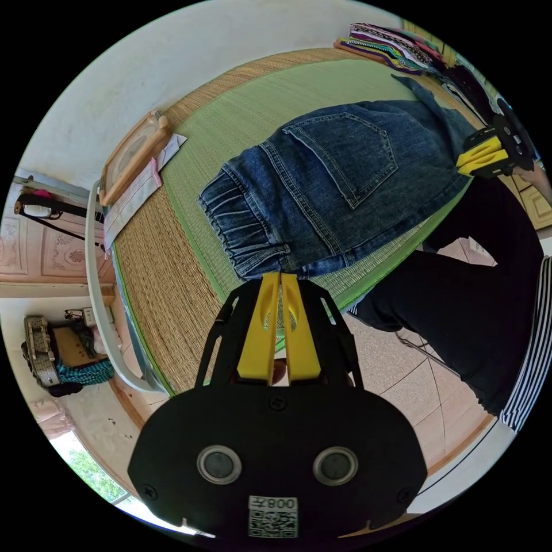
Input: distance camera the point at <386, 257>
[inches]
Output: 10.9 in
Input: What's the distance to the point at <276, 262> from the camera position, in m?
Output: 0.292 m
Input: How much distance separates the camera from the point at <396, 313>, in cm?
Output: 33.4 cm
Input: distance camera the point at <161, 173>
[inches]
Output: 15.7 in
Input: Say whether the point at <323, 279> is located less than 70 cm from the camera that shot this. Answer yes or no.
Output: yes
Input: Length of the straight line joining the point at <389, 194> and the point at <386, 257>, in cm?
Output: 13.7 cm
